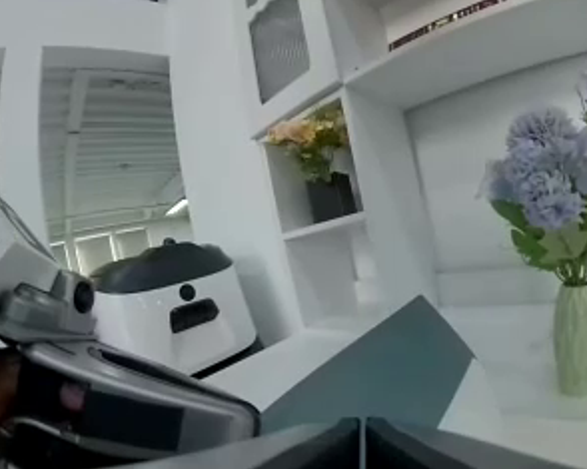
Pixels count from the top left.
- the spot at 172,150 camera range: 401 cm
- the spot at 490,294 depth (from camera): 58 cm
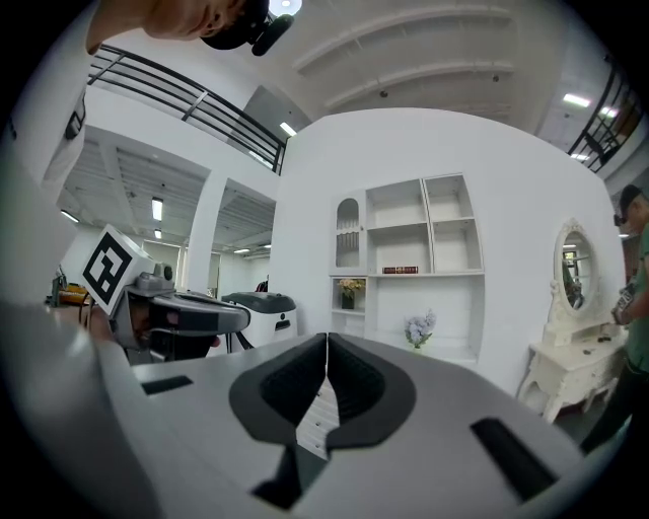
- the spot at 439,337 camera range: 86 cm
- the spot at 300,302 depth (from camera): 160 cm
